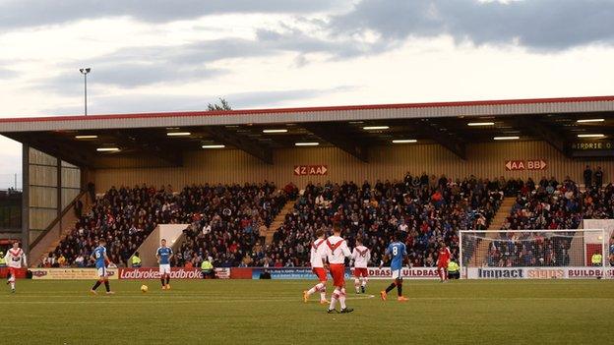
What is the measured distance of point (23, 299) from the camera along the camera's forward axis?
3409 cm

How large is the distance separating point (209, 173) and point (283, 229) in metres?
10.6

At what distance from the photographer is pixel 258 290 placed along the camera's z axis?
39875 mm

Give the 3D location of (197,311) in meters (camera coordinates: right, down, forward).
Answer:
(-2.54, 3.21, 26.08)

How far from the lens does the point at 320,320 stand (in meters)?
22.5

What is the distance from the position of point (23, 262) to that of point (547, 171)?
96.8ft

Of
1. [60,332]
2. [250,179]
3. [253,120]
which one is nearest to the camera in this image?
[60,332]

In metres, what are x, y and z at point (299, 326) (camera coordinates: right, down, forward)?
(-0.14, 2.88, 21.00)

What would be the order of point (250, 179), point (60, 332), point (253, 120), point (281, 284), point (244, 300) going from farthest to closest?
point (250, 179) → point (253, 120) → point (281, 284) → point (244, 300) → point (60, 332)

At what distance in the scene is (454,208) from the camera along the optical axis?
194 ft

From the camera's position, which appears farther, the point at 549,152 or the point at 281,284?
the point at 549,152

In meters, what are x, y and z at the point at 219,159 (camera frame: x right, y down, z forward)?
(-5.34, -0.78, 69.12)

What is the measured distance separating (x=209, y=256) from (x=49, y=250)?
486 inches

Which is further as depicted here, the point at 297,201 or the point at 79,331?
the point at 297,201

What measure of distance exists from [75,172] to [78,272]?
1175 centimetres

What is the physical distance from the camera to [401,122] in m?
57.2

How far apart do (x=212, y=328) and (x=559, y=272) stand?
33.5m

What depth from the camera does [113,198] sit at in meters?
68.9

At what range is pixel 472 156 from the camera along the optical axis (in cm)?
6400

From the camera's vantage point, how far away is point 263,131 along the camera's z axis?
61625mm

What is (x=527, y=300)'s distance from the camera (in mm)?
30406

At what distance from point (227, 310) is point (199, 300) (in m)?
5.86

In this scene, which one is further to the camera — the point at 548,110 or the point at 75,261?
the point at 75,261
